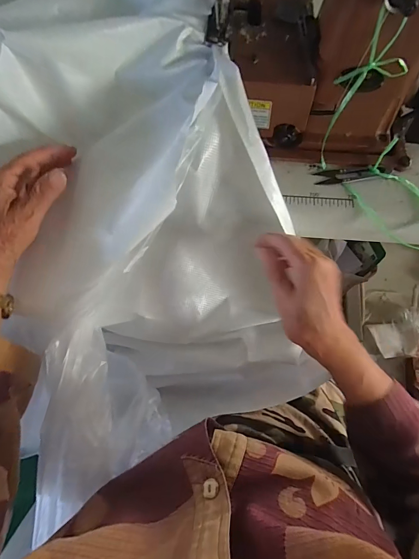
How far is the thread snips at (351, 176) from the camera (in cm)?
42.3
